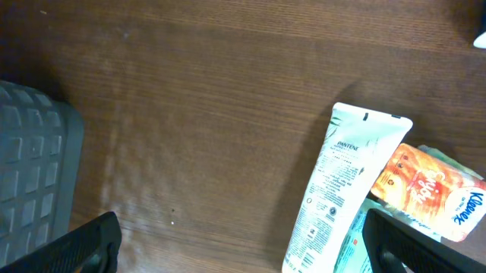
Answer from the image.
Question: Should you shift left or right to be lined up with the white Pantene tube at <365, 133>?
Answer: right

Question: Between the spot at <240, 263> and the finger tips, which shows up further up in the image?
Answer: the finger tips

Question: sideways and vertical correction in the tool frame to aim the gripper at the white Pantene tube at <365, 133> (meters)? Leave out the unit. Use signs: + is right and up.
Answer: 0.114, -0.026

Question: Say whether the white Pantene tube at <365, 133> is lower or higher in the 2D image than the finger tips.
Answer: higher

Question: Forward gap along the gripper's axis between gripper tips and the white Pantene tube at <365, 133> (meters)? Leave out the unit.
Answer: 0.137

